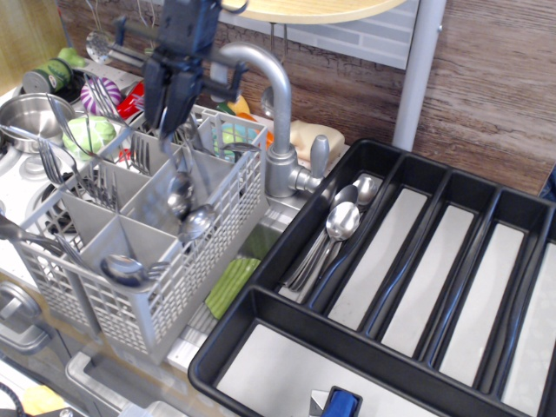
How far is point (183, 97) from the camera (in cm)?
38.3
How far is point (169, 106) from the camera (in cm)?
38.9
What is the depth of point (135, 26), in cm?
38.1
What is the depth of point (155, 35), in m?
0.379
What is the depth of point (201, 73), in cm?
38.8
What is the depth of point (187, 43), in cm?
36.8
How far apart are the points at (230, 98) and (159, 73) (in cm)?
5.4
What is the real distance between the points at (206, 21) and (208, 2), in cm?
1.4
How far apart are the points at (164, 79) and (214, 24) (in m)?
0.055
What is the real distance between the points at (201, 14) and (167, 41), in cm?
3.2
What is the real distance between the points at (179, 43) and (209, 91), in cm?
3.9
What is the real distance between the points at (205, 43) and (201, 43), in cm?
1.0
